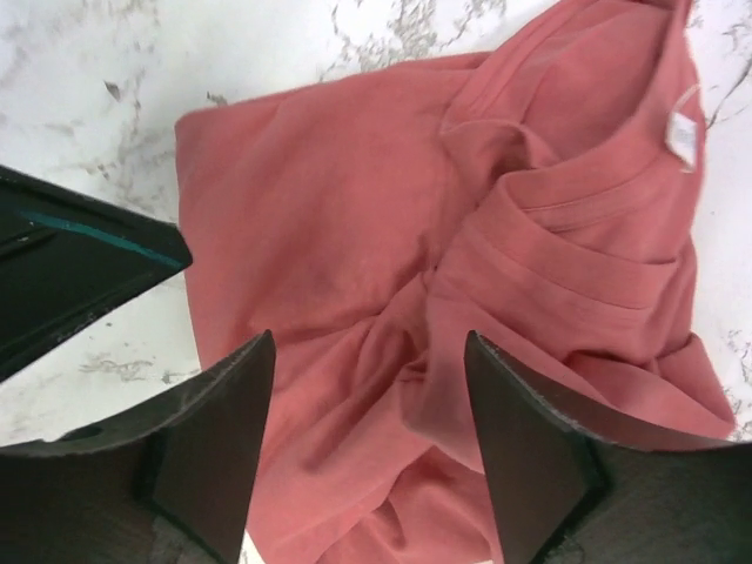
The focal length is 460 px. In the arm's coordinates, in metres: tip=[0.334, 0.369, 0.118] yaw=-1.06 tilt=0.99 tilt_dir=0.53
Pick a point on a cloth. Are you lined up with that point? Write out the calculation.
Cloth: at (374, 216)
Where the gripper would land, going straight down: (373, 345)
Gap right in the picture: about 0.002 m
Gap up in the picture: about 0.062 m
Picture right, in the arm's axes = (cos(yaw), sin(yaw)) = (cos(-1.06), sin(-1.06)) = (0.489, -0.872)
Picture up, in the arm's axes = (-sin(yaw), cos(yaw)) = (0.872, 0.489)
Move = gap right * picture right + gap up * picture up = 0.002 * (0.489, -0.872) + 0.062 * (0.872, 0.489) = (0.055, 0.029) m
New position = tip + move = (0.334, 0.369) + (0.055, 0.029) = (0.389, 0.398) m
Length of the move = sqrt(0.055^2 + 0.029^2) = 0.062 m
Lined up (within 0.02 m)? 0.062 >= 0.02, so no
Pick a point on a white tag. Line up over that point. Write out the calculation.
White tag: at (683, 129)
Where the gripper would land, going straight down: (373, 345)
Gap right in the picture: about 0.122 m
Gap up in the picture: about 0.083 m
Picture right, in the arm's axes = (cos(yaw), sin(yaw)) = (cos(-1.06), sin(-1.06)) = (0.489, -0.872)
Picture up, in the arm's axes = (-sin(yaw), cos(yaw)) = (0.872, 0.489)
Move = gap right * picture right + gap up * picture up = 0.122 * (0.489, -0.872) + 0.083 * (0.872, 0.489) = (0.132, -0.066) m
New position = tip + move = (0.334, 0.369) + (0.132, -0.066) = (0.466, 0.303) m
Length of the move = sqrt(0.132^2 + (-0.066)^2) = 0.148 m
Lined up to begin with (within 0.02 m)? 0.148 >= 0.02, so no
